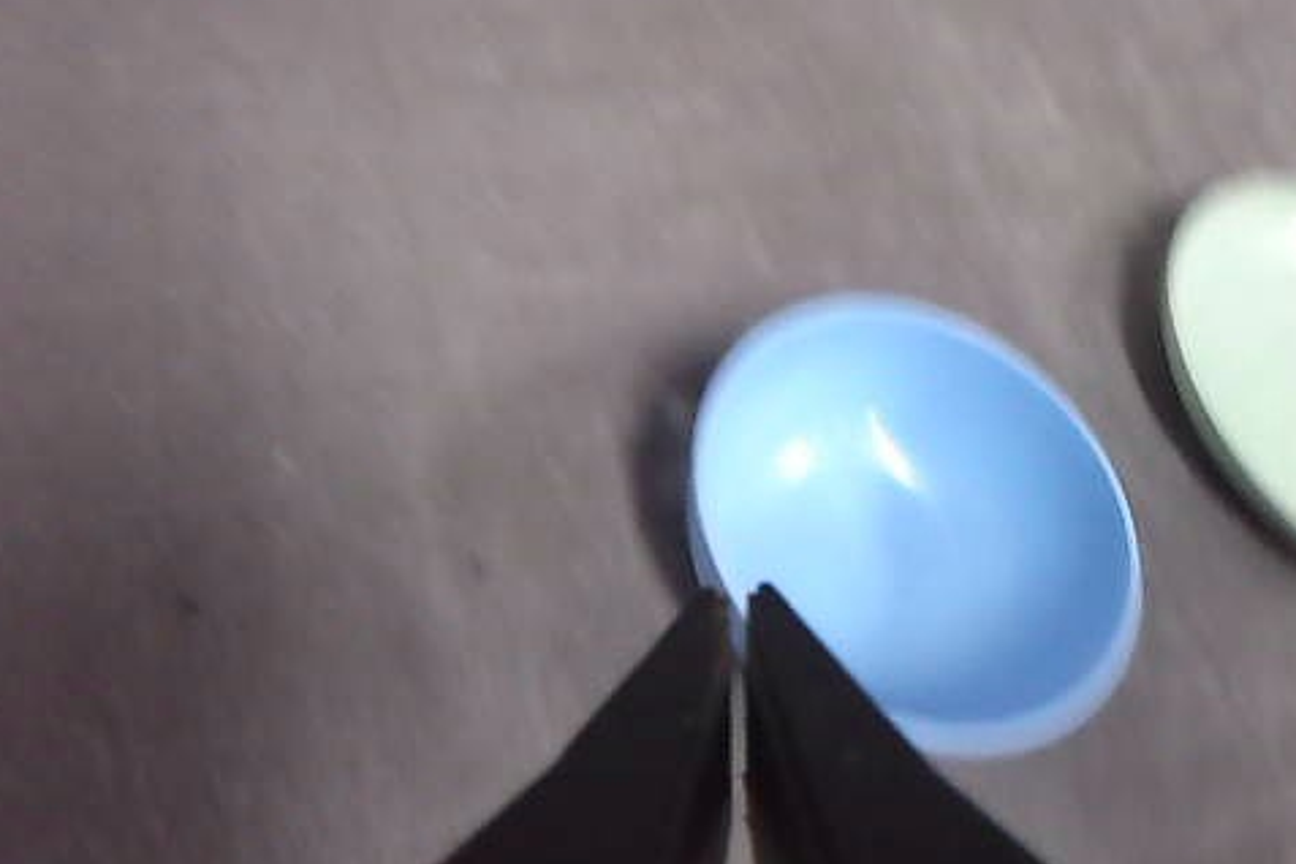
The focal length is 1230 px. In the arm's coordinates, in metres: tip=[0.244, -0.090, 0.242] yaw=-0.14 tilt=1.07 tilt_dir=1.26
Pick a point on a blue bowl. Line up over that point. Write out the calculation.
Blue bowl: at (916, 517)
Spot straight below the gripper: below the picture
Error right in the picture ≈ 0.121 m
Error up in the picture ≈ 0.148 m
Picture right, in the arm's axes = (cos(yaw), sin(yaw)) = (cos(-0.14), sin(-0.14)) = (0.990, -0.140)
Picture up, in the arm's axes = (-sin(yaw), cos(yaw)) = (0.140, 0.990)
Move = error right × picture right + error up × picture up = 0.121 × (0.990, -0.140) + 0.148 × (0.140, 0.990) = (0.141, 0.130) m
New position = tip + move = (0.244, -0.090) + (0.141, 0.130) = (0.385, 0.040) m
Length of the move = √(0.141² + 0.130²) = 0.192 m
Lined up to begin with (within 0.02 m)? 0.192 ≥ 0.02, so no
